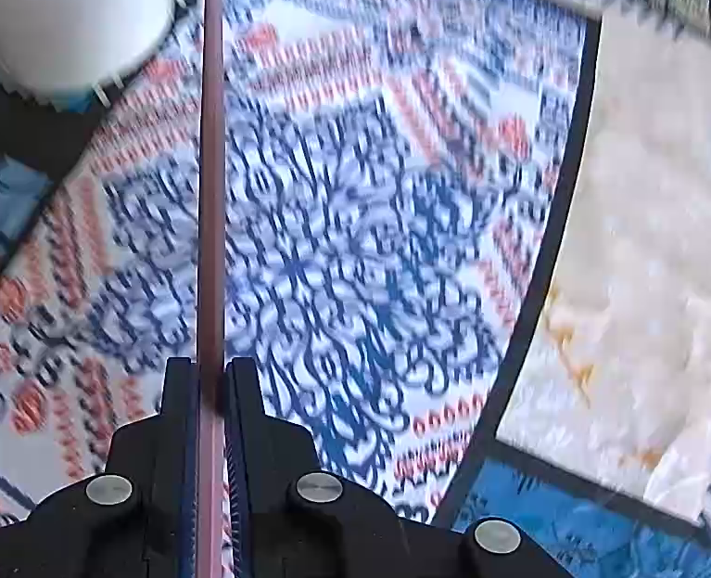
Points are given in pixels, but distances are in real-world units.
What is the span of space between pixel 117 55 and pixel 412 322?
148mm

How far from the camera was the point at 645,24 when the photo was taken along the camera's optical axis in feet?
0.777

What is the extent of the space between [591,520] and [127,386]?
0.159 metres

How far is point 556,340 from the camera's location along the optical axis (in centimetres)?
18.6

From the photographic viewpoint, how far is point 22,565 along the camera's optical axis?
5.8 cm

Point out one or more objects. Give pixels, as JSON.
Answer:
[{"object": "pinkish-brown chopstick", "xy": [209, 142]}]

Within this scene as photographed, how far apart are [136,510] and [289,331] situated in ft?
0.351

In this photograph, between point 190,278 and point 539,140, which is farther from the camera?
point 539,140

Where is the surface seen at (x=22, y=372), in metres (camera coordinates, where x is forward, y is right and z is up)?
(0.166, -0.108, -0.030)

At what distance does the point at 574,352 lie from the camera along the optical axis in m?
0.185

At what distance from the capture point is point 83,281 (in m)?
0.177

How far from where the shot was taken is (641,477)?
0.174 m

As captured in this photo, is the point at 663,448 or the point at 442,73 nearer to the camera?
the point at 663,448

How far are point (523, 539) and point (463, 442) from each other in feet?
0.324

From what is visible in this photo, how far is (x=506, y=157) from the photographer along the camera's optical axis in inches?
8.07

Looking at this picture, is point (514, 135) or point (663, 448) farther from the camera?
point (514, 135)

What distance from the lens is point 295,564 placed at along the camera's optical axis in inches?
2.88

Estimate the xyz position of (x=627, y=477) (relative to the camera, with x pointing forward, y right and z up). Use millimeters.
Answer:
(174, 96, -64)
